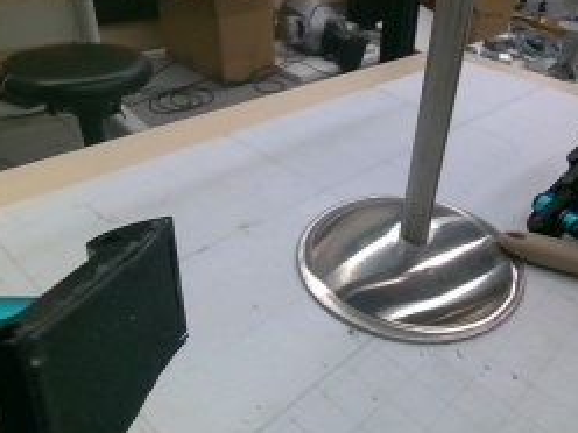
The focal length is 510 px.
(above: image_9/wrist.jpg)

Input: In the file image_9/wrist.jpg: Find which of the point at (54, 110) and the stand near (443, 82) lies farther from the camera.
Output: point at (54, 110)
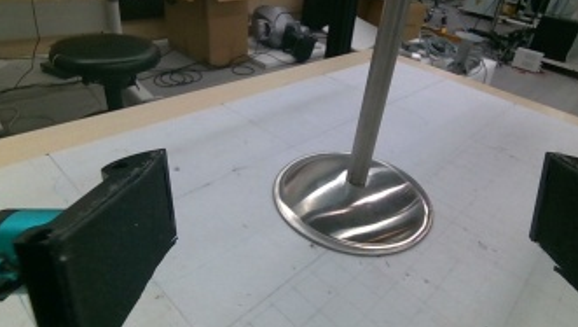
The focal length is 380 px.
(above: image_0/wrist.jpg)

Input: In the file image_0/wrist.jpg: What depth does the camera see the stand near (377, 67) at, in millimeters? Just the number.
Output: 280
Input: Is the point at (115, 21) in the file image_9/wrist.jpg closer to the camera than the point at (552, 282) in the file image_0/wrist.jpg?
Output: No.
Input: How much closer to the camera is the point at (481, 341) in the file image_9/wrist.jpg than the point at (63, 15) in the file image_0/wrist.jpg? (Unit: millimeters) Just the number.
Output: 1537
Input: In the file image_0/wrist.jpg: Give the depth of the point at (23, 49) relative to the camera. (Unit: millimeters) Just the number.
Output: 2042
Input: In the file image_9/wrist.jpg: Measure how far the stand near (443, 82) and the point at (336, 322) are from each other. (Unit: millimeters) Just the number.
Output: 144
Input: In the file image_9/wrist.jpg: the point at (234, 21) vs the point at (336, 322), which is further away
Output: point at (234, 21)
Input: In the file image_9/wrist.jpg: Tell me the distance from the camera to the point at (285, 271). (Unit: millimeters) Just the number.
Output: 324
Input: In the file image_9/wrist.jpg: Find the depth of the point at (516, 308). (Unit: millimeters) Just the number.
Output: 289
